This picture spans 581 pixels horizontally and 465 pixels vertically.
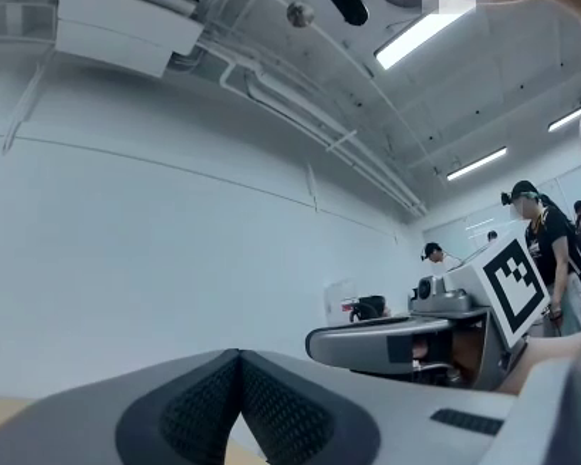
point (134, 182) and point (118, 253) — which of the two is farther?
point (134, 182)

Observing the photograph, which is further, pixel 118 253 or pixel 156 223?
pixel 156 223

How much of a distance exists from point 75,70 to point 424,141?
5.474m

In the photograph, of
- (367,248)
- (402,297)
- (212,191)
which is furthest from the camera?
(402,297)

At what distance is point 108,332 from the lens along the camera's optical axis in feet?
2.512

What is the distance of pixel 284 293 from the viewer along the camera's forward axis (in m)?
1.723

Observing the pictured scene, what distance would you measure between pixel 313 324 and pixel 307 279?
1.361 feet

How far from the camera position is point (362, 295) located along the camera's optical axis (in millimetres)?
2647

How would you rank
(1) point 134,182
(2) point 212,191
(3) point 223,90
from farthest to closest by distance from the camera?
(3) point 223,90, (2) point 212,191, (1) point 134,182

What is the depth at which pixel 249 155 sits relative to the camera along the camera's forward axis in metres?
1.986

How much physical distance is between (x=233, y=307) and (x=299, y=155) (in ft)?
6.601

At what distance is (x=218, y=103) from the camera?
6.400 ft

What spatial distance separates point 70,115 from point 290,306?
221.4 centimetres

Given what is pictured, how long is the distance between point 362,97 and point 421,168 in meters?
2.492

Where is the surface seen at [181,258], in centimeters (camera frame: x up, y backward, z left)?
(-15.7, -119.7, 66.8)

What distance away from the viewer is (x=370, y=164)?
9.832 feet

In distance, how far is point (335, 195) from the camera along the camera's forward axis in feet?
9.716

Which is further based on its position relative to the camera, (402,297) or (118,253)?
(402,297)

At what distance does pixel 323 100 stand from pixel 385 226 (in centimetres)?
267.2

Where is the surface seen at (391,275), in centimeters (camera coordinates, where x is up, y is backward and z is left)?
(-69.8, -357.7, -172.4)

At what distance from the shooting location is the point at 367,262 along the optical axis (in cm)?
299.6

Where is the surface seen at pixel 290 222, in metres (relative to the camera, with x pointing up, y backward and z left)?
(0.095, -2.069, -0.002)

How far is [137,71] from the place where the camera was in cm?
137.6
